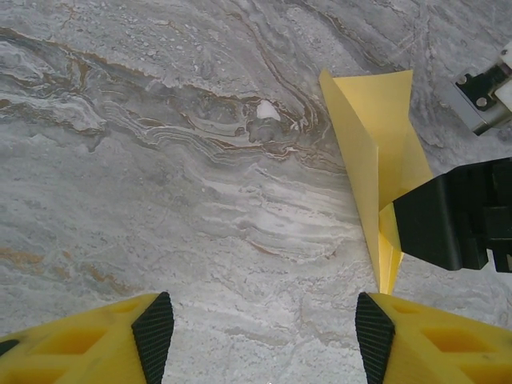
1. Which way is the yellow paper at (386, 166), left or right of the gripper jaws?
Right.
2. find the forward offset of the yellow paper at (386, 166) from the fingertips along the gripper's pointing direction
Approx. 8.2 inches.
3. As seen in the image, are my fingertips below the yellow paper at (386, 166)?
Yes.
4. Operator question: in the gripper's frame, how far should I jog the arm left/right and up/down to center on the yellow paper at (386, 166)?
4.5 inches to the right, then 1.3 inches down.
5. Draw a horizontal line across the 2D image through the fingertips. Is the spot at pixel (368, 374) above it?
No.
